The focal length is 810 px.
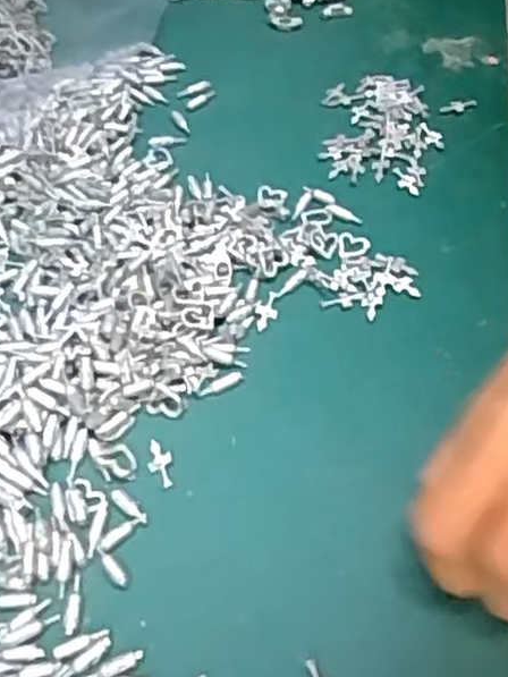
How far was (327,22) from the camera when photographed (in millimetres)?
492

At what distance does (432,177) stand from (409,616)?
0.711ft

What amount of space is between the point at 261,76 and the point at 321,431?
0.764 ft

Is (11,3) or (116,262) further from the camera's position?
(11,3)

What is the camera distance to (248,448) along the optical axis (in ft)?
1.12

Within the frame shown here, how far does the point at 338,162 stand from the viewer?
0.42 m

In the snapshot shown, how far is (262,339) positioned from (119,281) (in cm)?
7.3

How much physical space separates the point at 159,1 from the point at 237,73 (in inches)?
3.62

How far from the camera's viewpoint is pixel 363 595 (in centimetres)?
30.2

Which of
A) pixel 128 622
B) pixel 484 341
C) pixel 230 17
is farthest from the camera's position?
pixel 230 17

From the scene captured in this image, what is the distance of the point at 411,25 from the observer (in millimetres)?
485

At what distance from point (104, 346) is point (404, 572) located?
0.502 feet

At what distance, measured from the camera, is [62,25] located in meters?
0.52

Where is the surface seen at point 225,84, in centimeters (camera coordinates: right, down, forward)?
(-1.7, -14.9, 46.5)

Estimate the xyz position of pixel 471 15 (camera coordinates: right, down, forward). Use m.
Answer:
(0.138, -0.207, 0.485)

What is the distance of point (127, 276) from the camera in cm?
38.2

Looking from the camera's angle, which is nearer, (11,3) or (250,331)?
(250,331)

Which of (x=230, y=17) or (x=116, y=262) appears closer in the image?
(x=116, y=262)

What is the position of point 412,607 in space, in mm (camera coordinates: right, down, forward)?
(57, 95, 296)

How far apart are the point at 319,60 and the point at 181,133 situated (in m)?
0.10

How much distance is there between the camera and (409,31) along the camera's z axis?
0.48 metres

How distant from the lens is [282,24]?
49.3 centimetres

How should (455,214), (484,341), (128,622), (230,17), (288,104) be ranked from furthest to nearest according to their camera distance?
(230,17), (288,104), (455,214), (484,341), (128,622)
